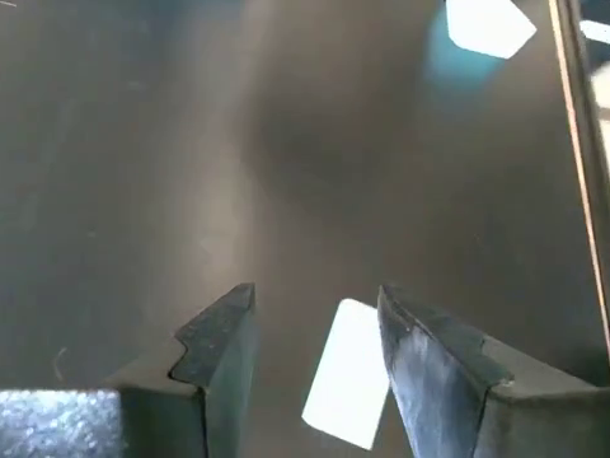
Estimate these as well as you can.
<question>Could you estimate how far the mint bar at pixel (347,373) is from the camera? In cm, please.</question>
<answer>20.4 cm</answer>
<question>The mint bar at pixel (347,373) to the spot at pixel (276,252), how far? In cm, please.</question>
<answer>7.0 cm</answer>
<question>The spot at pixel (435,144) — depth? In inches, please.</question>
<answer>10.4 in</answer>
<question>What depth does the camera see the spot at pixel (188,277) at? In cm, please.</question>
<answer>20.2 cm</answer>
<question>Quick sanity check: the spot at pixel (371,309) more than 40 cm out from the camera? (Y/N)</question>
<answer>N</answer>
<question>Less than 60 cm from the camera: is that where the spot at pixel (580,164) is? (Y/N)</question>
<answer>Y</answer>
